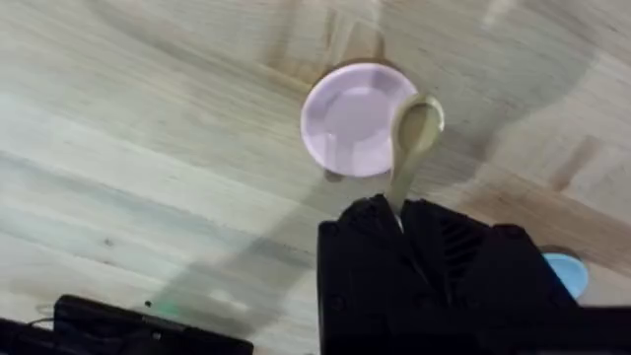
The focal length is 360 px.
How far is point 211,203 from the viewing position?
0.936 ft

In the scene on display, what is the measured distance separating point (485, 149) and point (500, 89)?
0.044 metres

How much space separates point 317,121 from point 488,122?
115 millimetres

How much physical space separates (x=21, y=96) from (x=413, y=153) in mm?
256

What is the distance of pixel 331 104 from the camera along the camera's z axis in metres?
0.232

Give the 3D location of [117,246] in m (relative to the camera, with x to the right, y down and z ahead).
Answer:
(-0.170, 0.057, 0.314)

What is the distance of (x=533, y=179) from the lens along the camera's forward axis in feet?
0.875

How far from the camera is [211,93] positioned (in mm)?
235

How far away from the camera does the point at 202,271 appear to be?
1.080ft

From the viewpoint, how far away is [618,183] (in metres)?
0.267

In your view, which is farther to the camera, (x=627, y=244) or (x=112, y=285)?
(x=112, y=285)

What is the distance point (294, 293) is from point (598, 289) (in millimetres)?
282

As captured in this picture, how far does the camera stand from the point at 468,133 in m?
0.247

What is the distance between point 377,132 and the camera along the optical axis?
9.54 inches

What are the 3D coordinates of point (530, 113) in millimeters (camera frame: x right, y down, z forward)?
(145, -45, 238)

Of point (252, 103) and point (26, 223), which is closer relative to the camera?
point (252, 103)

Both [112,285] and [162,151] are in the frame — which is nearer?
[162,151]
